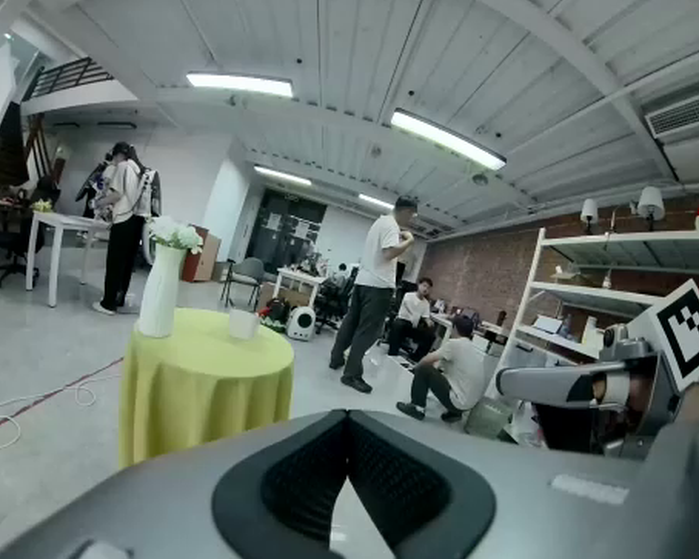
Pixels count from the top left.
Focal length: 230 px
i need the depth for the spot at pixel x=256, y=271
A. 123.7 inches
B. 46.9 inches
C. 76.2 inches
A
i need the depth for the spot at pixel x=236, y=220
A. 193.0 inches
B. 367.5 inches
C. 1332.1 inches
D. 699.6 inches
A
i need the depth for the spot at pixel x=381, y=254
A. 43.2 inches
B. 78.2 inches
B
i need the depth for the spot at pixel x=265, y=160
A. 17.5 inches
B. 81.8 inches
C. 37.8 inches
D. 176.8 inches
D
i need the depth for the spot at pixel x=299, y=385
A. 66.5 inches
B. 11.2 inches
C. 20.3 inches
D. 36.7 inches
A
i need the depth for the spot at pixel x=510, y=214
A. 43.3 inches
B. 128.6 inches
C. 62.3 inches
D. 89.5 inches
B
